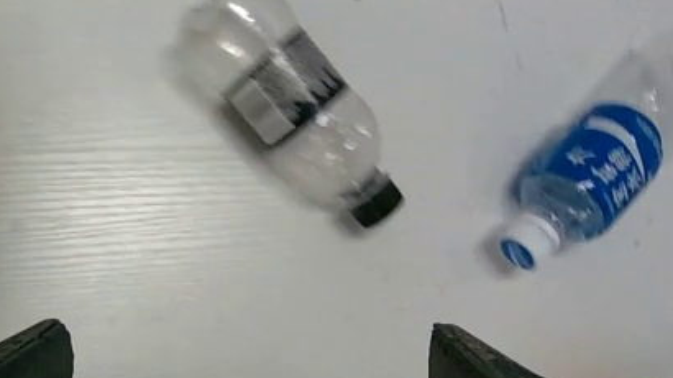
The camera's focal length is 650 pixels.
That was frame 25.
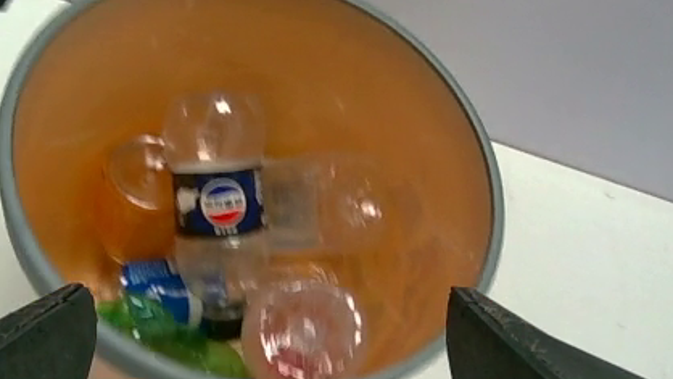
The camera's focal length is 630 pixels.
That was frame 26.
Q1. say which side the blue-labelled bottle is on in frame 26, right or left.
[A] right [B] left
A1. [B]

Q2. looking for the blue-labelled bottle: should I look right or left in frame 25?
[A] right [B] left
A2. [A]

